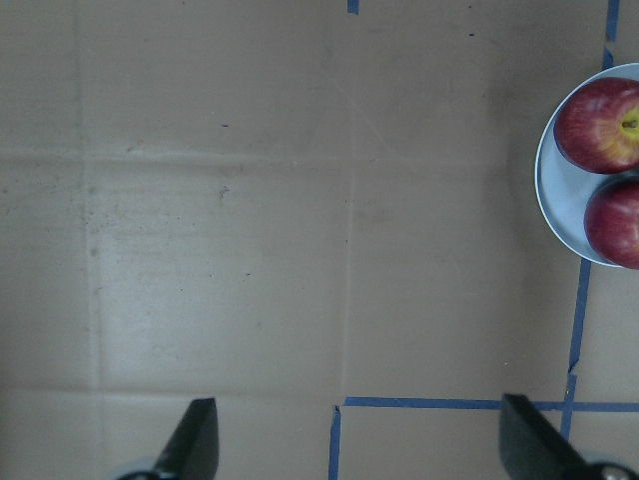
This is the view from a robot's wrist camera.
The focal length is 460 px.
Right or left: which way to slide the gripper toward the apple @ <597, 119>? Answer in JSON. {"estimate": "right"}
Compute the distance along the gripper's forward axis from the finger tips to the apple @ <597, 119>. Give it in inches. Answer in JSON. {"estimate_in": 8.4}
